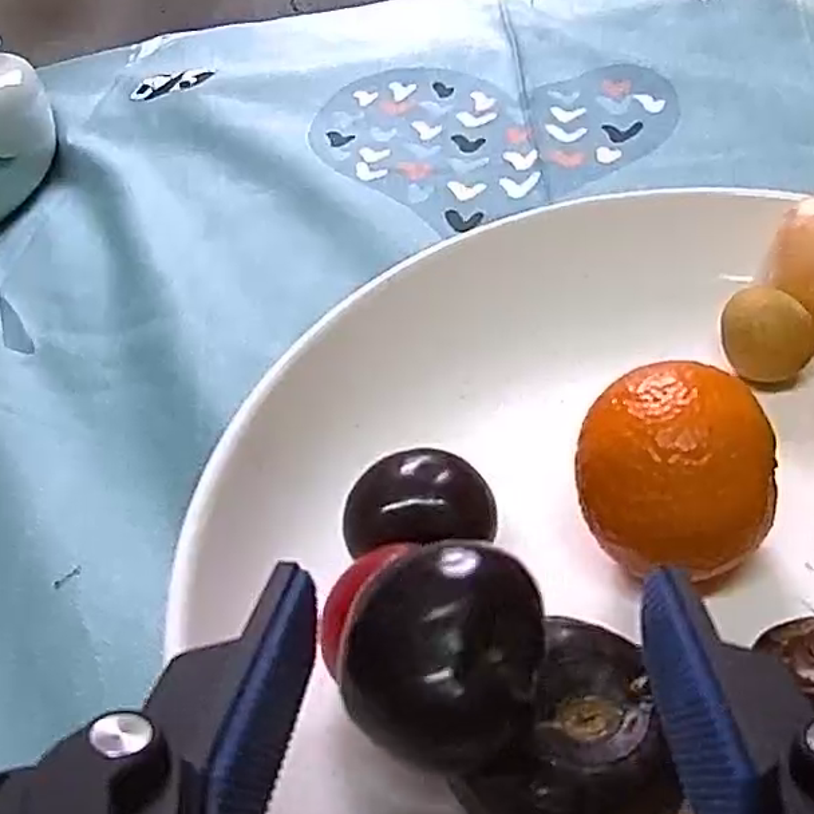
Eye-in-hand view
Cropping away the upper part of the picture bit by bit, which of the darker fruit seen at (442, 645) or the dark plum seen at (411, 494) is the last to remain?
The darker fruit
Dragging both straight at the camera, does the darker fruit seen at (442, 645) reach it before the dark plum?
Yes
